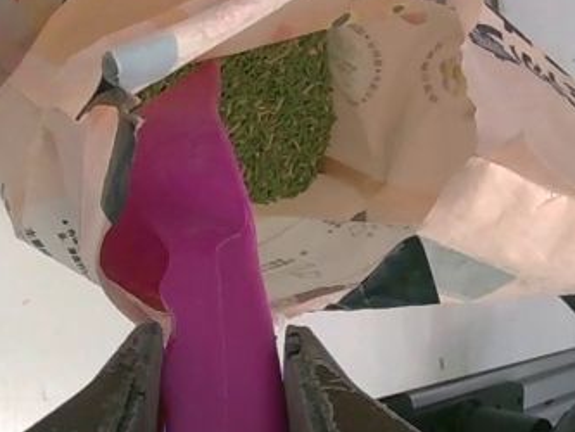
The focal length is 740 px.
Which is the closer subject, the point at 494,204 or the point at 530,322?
the point at 494,204

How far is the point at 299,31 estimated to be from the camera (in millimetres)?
177

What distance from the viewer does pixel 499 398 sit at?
61.5cm

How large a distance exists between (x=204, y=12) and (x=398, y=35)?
1.90 inches

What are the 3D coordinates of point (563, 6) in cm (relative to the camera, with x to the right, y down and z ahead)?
(25.8, -19.7, 72.8)

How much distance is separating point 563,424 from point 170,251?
433 millimetres

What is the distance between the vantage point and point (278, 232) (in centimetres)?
18.1

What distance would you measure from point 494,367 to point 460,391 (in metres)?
0.066

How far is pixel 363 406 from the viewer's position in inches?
3.95

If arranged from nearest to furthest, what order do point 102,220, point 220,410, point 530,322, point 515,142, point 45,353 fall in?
point 220,410 < point 102,220 < point 515,142 < point 45,353 < point 530,322

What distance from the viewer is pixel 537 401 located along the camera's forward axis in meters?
0.690

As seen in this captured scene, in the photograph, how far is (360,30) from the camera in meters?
0.186

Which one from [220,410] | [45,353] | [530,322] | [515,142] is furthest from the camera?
[530,322]

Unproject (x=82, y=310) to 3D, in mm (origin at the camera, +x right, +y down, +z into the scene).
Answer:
(-96, 44, 336)

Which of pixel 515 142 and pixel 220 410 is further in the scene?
pixel 515 142

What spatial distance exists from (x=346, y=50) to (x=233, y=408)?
0.105 metres

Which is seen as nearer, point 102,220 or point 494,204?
point 102,220

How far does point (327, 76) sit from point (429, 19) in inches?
1.08

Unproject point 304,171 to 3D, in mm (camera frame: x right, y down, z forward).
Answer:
(4, -11, 188)

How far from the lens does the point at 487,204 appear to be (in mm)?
180

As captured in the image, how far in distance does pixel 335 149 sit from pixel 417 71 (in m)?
0.027

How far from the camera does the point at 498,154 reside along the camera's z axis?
174mm

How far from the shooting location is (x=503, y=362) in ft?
2.117
